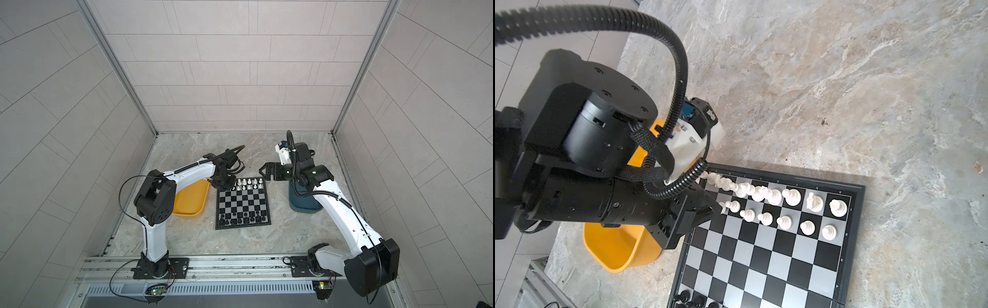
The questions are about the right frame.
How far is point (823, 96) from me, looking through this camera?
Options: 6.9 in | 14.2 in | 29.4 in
14.2 in
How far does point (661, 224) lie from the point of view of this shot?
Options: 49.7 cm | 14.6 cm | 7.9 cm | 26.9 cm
26.9 cm
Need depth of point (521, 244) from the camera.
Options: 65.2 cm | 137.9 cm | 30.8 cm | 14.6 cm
65.2 cm
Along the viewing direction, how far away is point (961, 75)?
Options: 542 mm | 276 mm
276 mm
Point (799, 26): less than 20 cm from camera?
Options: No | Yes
No
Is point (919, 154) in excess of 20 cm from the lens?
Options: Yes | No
Yes
